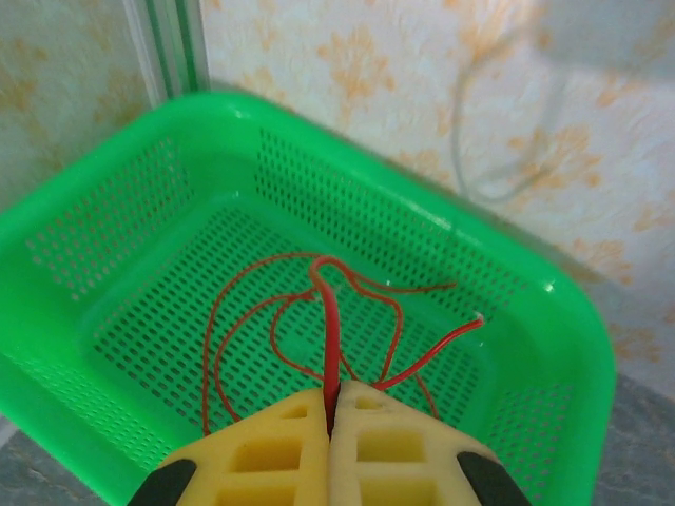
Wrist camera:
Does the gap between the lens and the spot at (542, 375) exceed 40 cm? no
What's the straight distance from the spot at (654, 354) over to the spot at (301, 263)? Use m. Just about 0.305 m.
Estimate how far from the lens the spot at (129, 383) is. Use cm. Close to 30.5 cm.
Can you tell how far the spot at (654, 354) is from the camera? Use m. The depth is 0.339 m.
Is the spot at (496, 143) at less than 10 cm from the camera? no
